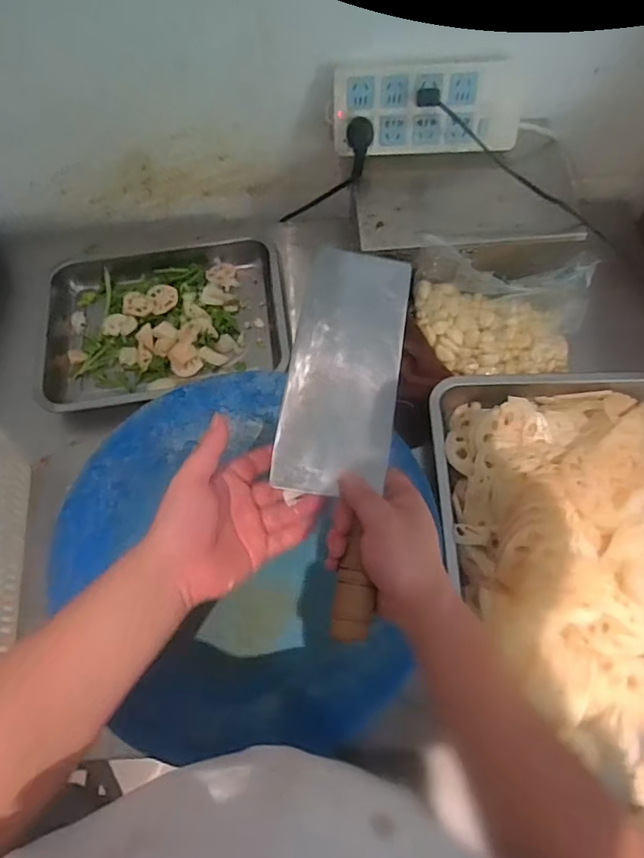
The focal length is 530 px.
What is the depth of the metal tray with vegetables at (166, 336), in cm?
76.8
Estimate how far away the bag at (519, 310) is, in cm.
64.4
